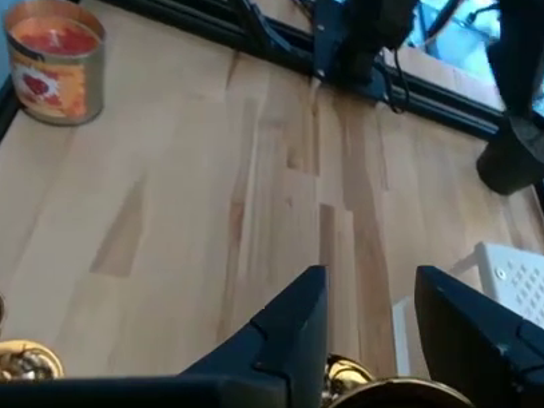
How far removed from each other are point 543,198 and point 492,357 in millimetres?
731

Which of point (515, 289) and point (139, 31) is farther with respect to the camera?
point (139, 31)

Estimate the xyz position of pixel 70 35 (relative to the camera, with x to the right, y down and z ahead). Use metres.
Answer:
(-0.182, -0.155, 0.426)

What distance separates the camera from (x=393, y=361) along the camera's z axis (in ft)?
1.417

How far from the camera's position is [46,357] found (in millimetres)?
346

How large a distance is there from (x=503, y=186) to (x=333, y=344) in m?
0.391

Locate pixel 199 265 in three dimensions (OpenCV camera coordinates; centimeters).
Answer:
(-6.6, 5.9, 42.5)

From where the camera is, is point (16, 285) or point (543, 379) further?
point (16, 285)

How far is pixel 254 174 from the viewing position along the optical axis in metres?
0.504

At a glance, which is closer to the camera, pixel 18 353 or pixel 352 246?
pixel 18 353

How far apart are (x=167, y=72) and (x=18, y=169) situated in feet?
0.668

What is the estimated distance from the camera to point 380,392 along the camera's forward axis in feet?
0.230

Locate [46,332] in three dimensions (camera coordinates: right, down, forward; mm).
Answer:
(-171, 99, 358)

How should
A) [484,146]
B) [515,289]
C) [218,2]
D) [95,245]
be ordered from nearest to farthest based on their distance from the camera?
[515,289]
[95,245]
[218,2]
[484,146]

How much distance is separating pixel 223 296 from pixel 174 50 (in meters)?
0.328

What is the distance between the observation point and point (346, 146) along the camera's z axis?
1.907 ft

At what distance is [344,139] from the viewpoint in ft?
1.922

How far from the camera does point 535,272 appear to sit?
0.346 metres

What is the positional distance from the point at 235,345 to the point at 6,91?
48.1 centimetres

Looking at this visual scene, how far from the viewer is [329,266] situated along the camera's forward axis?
0.469m

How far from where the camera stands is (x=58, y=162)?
1.432 feet

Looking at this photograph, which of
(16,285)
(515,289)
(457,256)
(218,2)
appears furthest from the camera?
(218,2)

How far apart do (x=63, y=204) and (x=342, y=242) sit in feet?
0.922
